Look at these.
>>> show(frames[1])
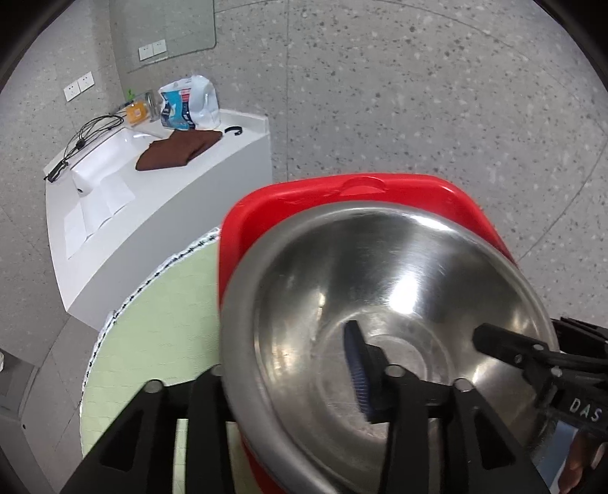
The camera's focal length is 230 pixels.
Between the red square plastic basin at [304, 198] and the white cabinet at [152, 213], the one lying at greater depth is the white cabinet.
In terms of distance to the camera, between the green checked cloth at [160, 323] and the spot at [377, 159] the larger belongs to the spot at [377, 159].
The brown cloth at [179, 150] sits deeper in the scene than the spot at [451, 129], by 21 centimeters.
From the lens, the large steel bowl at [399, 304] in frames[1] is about 17 centimeters away.
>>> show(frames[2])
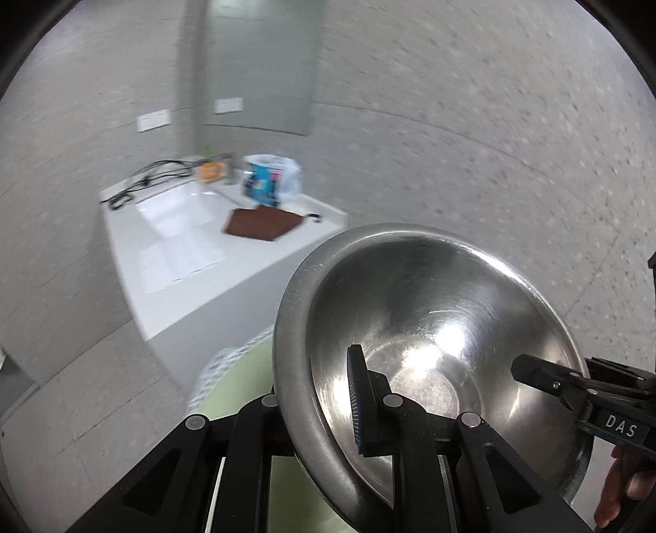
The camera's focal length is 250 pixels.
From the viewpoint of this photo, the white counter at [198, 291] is 47 centimeters away.
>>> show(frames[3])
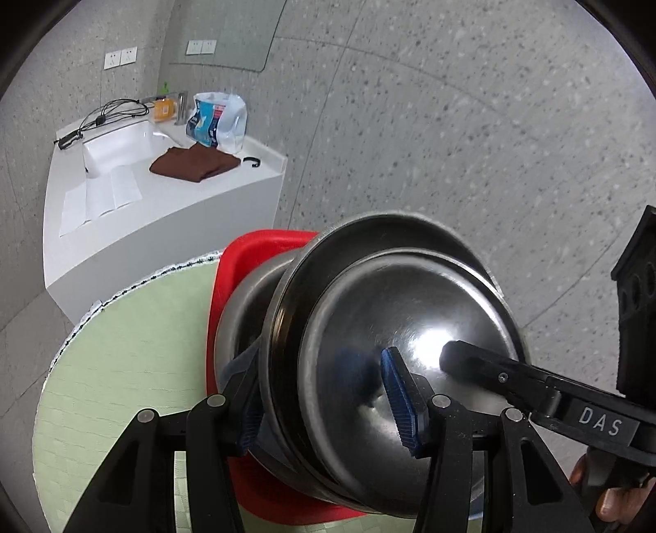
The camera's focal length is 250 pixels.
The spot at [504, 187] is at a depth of 25 centimeters.
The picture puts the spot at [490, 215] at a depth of 28 centimeters.
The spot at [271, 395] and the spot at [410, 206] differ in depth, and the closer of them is the spot at [271, 395].
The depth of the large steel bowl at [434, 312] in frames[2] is 18 centimeters.
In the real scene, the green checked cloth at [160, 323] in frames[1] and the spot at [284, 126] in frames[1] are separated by 54 centimeters, point to point.
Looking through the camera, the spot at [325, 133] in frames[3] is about 38 centimeters away.
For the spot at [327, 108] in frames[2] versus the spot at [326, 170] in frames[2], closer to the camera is the spot at [327, 108] in frames[2].
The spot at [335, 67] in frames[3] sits 30 centimeters from the camera.
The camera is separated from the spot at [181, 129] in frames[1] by 60 centimeters.
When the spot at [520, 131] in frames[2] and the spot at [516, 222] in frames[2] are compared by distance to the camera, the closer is the spot at [520, 131] in frames[2].
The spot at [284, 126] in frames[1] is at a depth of 53 centimeters.
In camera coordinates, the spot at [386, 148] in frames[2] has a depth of 43 centimeters.
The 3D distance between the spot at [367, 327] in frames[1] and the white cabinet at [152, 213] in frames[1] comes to 49 centimeters.
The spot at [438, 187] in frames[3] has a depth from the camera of 31 centimeters.
